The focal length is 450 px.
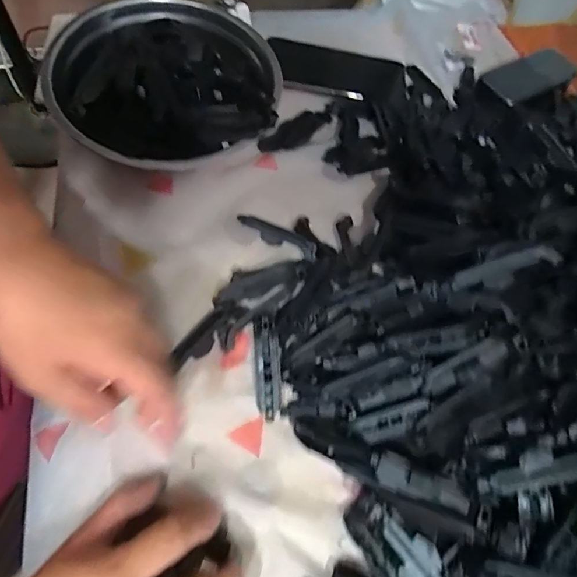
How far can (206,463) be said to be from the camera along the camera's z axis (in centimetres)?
32.4

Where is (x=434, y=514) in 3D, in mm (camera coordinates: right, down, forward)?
(91, 139, 304)

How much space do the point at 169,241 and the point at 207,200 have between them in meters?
0.052

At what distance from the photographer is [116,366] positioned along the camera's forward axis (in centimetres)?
24.6

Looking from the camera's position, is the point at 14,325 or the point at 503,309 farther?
the point at 503,309

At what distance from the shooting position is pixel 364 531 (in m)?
0.317

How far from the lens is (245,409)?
1.127 ft

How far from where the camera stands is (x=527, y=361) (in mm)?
313

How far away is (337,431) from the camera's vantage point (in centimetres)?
33.3

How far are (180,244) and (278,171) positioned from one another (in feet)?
0.401

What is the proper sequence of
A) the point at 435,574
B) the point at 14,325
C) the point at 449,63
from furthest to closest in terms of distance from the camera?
1. the point at 449,63
2. the point at 435,574
3. the point at 14,325

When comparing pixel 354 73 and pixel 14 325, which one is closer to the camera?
pixel 14 325

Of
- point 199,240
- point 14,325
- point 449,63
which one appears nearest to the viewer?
point 14,325

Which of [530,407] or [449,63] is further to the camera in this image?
[449,63]

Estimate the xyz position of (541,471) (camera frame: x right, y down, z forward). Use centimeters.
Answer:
(14.5, 10.3, 27.7)

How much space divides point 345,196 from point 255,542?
287 millimetres

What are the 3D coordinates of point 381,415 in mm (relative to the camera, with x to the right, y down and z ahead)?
(65, 87, 330)

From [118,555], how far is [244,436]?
0.105 meters

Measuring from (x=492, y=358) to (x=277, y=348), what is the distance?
151 mm

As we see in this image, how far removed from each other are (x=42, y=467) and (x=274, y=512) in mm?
159

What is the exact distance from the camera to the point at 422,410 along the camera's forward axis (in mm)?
323

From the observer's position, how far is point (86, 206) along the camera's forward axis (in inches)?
15.51

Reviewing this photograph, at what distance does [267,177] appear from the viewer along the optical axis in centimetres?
42.7
